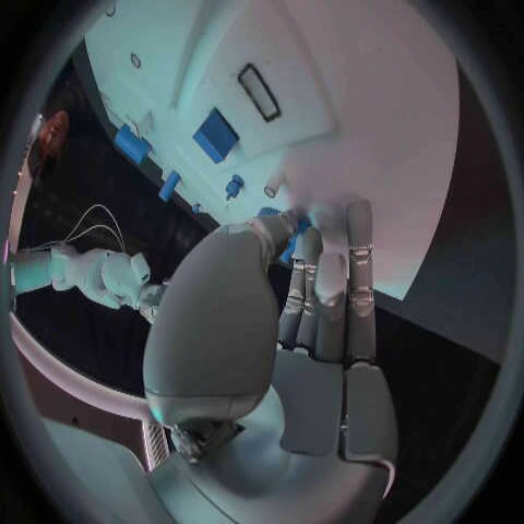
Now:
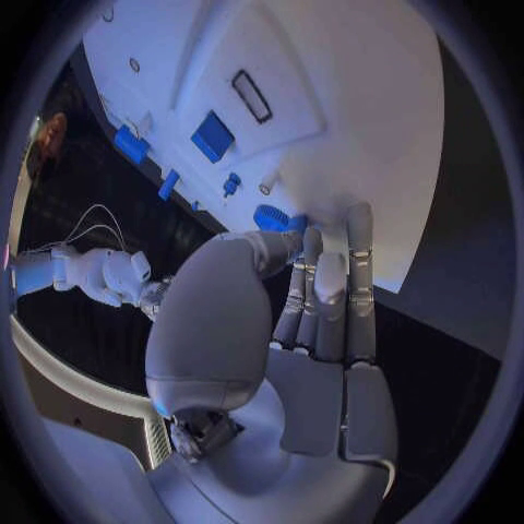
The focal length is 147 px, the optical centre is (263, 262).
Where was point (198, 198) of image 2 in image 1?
[199, 200]
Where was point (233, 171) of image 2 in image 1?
[236, 173]
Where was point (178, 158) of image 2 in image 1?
[179, 159]
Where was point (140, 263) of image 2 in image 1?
[139, 265]
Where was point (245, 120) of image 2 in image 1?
[251, 118]
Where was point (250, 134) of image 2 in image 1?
[256, 133]
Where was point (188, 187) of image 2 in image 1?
[189, 188]
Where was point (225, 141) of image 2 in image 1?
[229, 140]
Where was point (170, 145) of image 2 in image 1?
[172, 145]
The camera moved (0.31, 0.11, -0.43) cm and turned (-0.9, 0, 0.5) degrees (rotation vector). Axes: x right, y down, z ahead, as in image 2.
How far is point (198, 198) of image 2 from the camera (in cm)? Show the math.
Same point in image 1: (199, 200)
Lens distortion: too large to triangulate
Depth ≈ 23.8 cm
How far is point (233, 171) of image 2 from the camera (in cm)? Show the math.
Same point in image 1: (236, 173)
Lens distortion: too large to triangulate
Depth ≈ 13.7 cm
